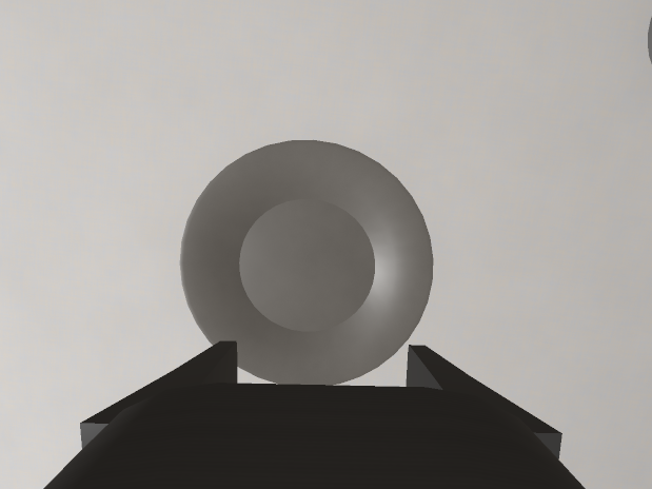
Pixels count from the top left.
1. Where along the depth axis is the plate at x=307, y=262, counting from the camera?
23.7 centimeters from the camera.
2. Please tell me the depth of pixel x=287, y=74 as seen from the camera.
Looks like 22.0 centimeters.
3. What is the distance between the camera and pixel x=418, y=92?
About 22.0 centimeters from the camera.
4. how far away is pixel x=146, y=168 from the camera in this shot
The camera is 23.2 centimeters from pixel x=146, y=168.
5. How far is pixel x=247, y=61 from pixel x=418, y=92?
Close to 12.4 centimeters.
